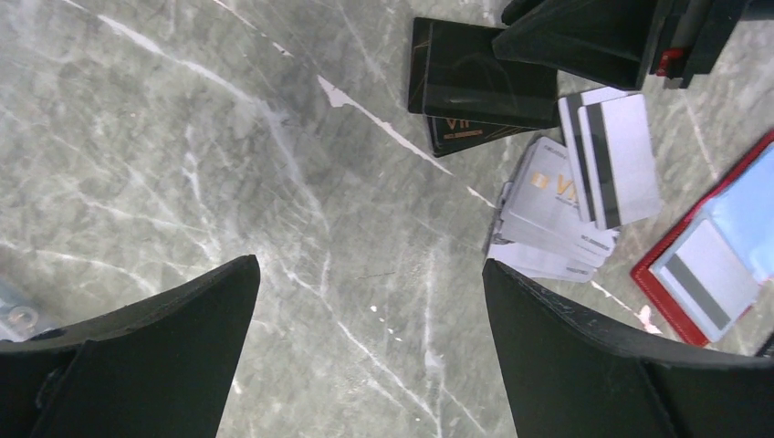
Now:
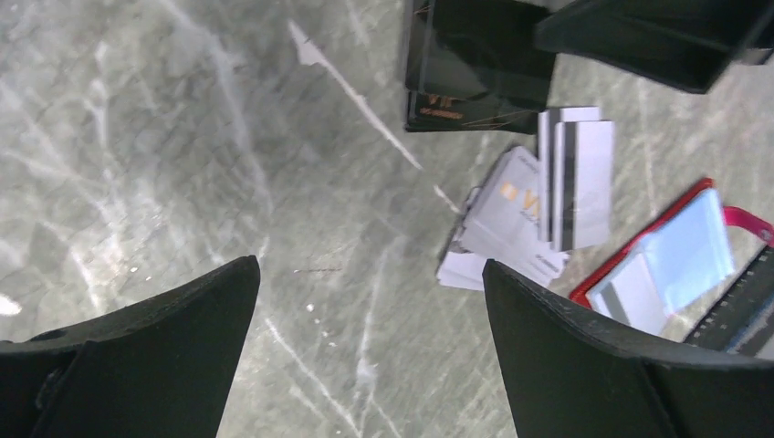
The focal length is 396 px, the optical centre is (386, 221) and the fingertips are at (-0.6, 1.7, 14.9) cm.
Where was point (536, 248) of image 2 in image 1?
[579, 229]
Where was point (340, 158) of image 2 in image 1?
[378, 177]
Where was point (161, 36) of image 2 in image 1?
[226, 110]
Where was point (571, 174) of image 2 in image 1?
[604, 152]
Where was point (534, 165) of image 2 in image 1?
[561, 151]
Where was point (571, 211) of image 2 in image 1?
[611, 187]
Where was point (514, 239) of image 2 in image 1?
[554, 224]
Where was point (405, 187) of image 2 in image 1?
[440, 192]
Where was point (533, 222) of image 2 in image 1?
[571, 205]
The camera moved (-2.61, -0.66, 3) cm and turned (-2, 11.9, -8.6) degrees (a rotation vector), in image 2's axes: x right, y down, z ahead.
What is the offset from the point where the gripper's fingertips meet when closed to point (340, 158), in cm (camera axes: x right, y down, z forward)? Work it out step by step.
Match in image 1: (378, 177)
Lens distortion: small
Corrected for the turn = (378, 177) rotated by (2, -11.9, 8.6) degrees = (302, 155)
Parallax in x = 302 - 340 = -38 px
Pixels from centre = 302 - 386 = -84 px
Depth = (focal length * move right - pixels from centre * move ahead) / parallax = (396 * (-2.61) - (-84) * 3) / (-38) = (-1033.56 - (-252)) / (-38) = -781.56 / (-38) = 20.6 cm
Right of the camera = (x - centre x) * depth / focal length = (340 - 386) * 20.6 / 396 = -2.4 cm
Down from the camera = (y - centre y) * depth / focal length = (158 - 221) * 20.6 / 396 = -3.3 cm
Offset = (right, down, depth) - fingertips = (-2.4, -3.3, 20.6) - (-0.6, 1.7, 14.9) = (-1.8, -5.0, 5.7) cm
Between the fingers? no
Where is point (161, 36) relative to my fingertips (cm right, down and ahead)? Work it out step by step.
Match in image 1: (226, 110)
Lens distortion: small, but the point shifts too little to triangulate reliably
Depth by eye ~ 16.5 cm
Right of the camera ~ -9.5 cm
Down from the camera ~ -7.8 cm
Offset = (right, down, depth) - fingertips = (-9.5, -7.8, 16.5) - (-0.6, 1.7, 14.9) = (-8.9, -9.5, 1.6) cm
Between the fingers? no
